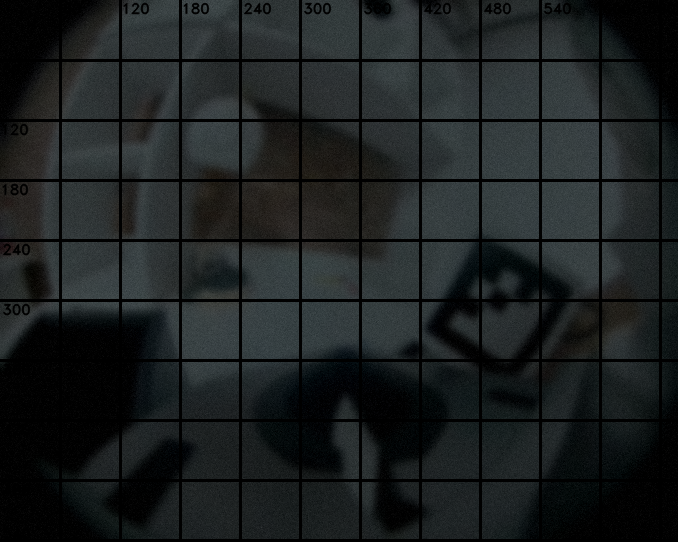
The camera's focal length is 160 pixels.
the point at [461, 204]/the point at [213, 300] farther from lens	The point at [461, 204]
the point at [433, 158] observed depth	18.0 in
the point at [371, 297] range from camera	17.6 in
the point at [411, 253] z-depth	22.5 in
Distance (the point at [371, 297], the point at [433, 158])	21.1 in
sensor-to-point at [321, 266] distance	21.5 in
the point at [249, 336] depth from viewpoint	8.0 in
